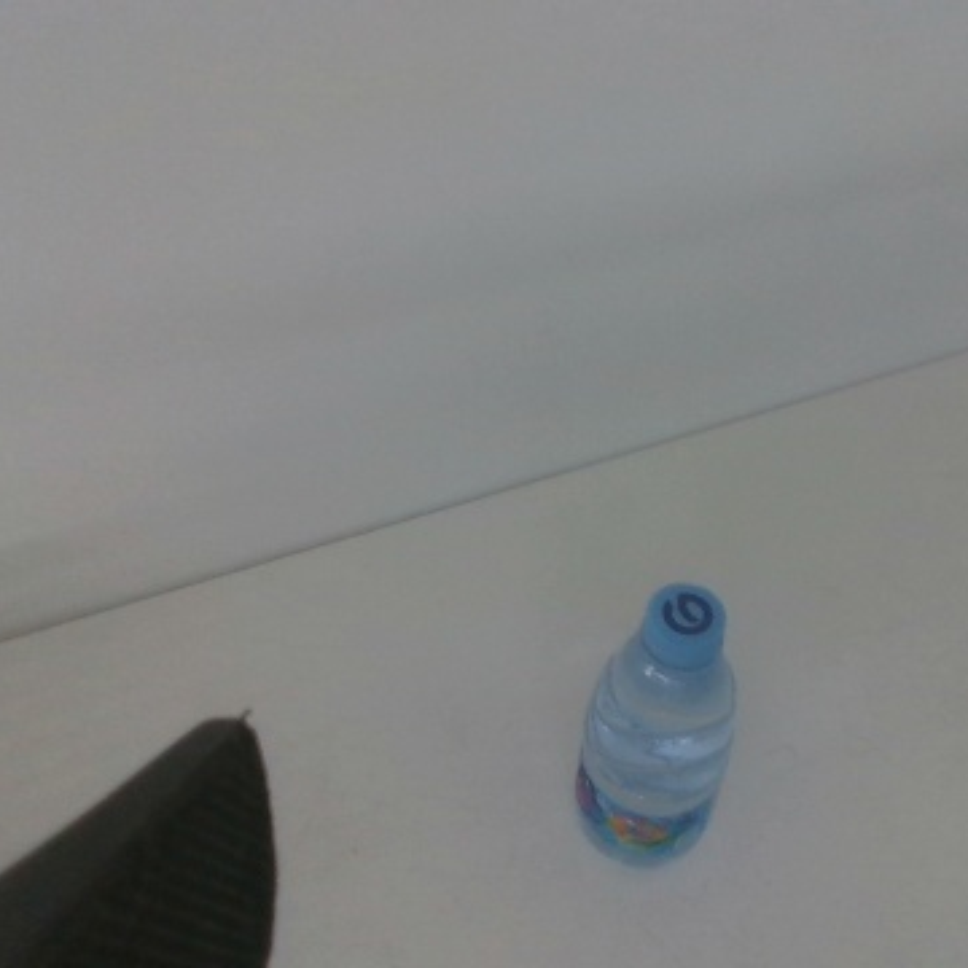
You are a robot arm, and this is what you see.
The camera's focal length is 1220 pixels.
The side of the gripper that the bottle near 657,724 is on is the right.
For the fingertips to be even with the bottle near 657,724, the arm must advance 12.1 inches.
